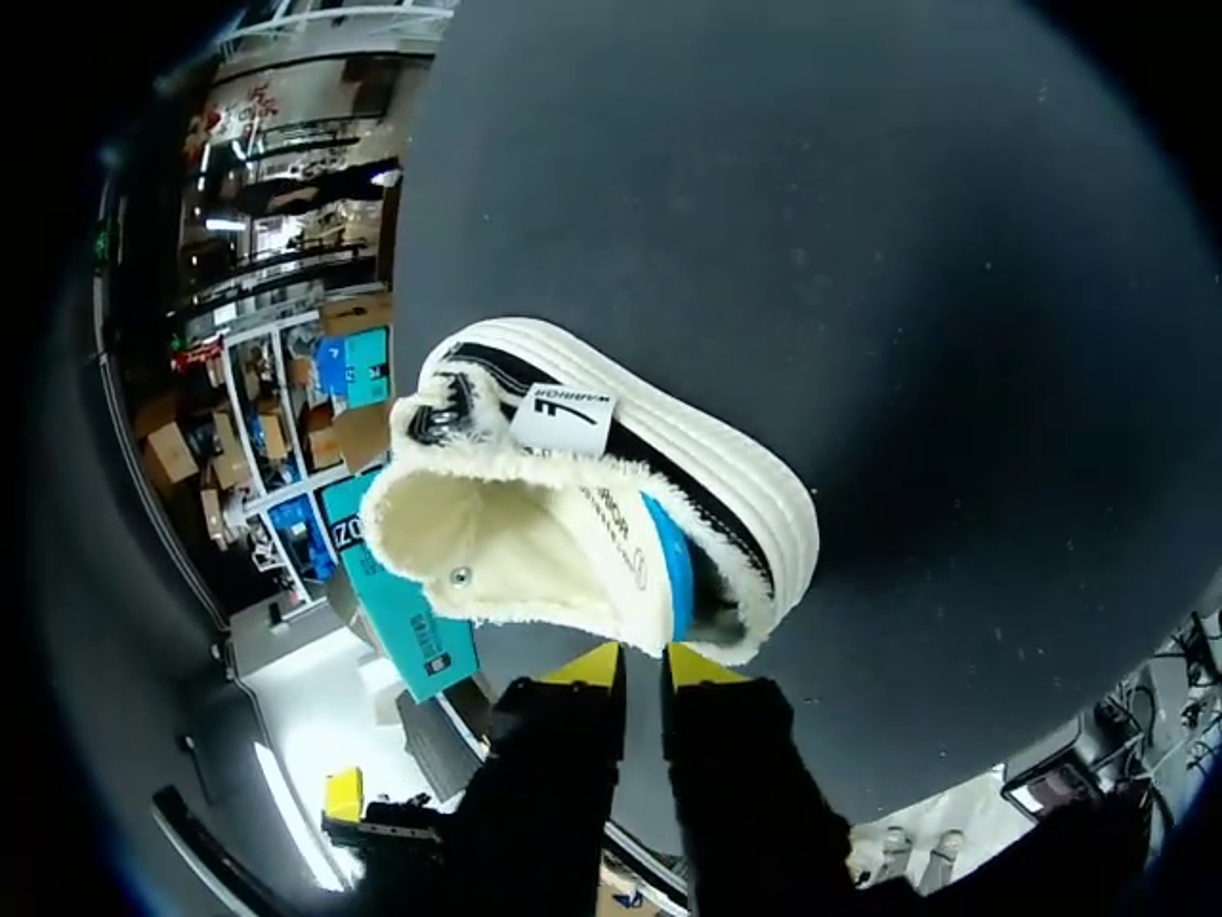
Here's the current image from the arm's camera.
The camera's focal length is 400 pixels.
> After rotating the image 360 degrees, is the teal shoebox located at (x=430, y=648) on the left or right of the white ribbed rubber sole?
left
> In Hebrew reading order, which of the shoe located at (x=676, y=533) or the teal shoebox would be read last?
the teal shoebox
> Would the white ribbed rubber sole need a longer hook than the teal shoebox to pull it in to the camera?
no
